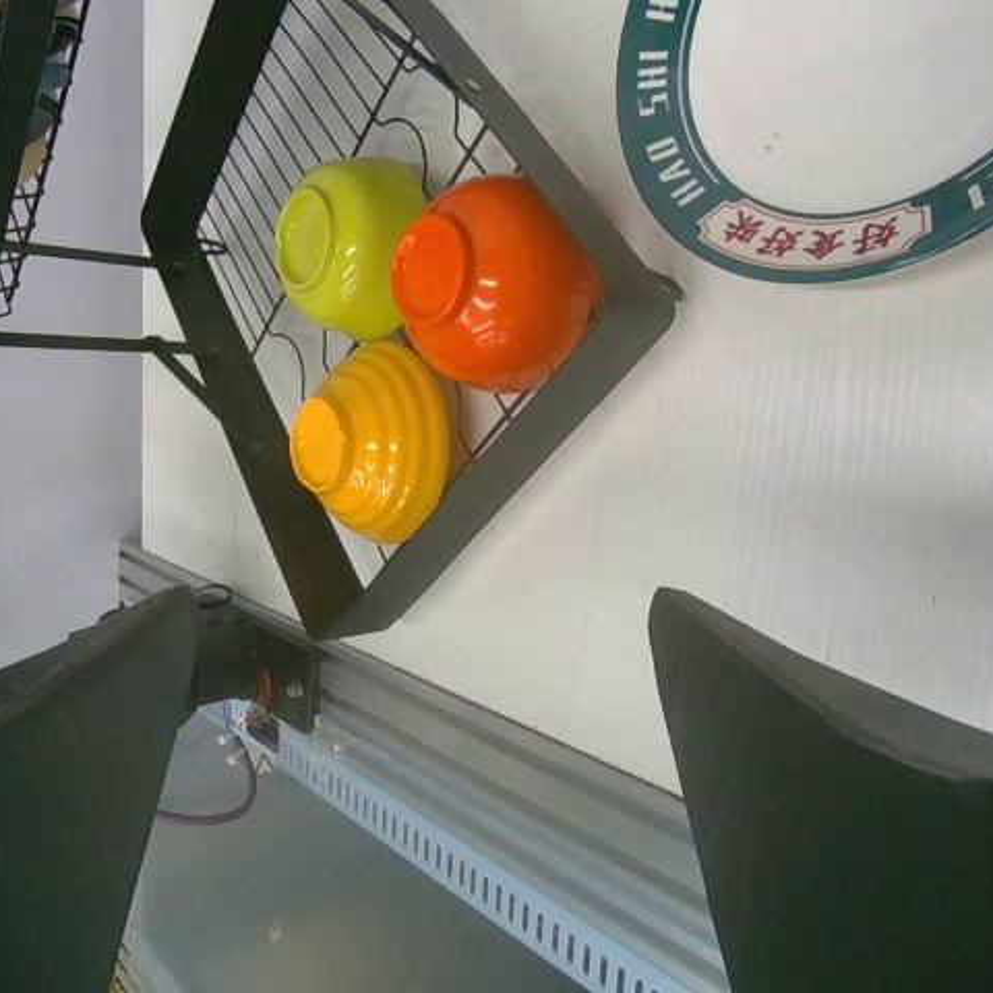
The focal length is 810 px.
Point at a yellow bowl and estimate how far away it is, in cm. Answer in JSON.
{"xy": [346, 216], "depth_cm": 45.2}
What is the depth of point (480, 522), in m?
0.449
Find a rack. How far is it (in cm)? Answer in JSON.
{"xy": [301, 83], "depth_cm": 56.6}
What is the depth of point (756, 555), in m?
0.356
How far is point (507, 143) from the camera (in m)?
0.362
